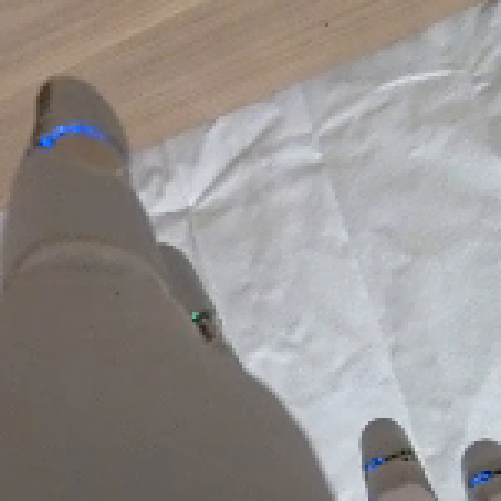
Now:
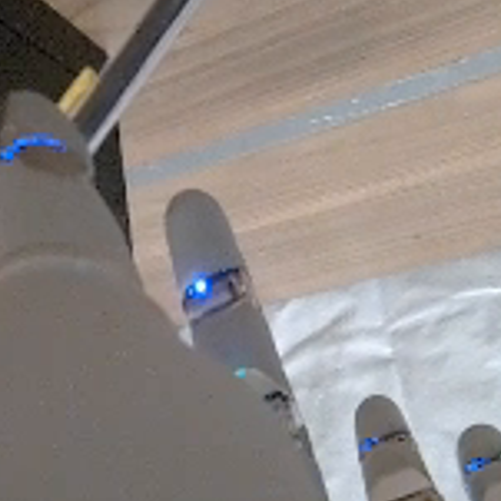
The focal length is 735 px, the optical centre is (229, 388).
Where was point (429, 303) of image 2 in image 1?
[354, 101]
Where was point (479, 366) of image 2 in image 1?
[404, 157]
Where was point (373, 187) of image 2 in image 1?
out of view
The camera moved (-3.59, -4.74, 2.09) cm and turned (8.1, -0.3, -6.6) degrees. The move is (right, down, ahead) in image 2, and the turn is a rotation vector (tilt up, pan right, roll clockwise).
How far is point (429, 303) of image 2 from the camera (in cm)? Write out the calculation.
Same point in image 1: (354, 101)
Lens distortion: small, but non-square pixels can throw off triangulation
Depth ≈ 53.9 cm
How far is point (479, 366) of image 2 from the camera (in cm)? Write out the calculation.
Same point in image 1: (404, 157)
Lens distortion: small, but non-square pixels can throw off triangulation
Depth ≈ 52.1 cm
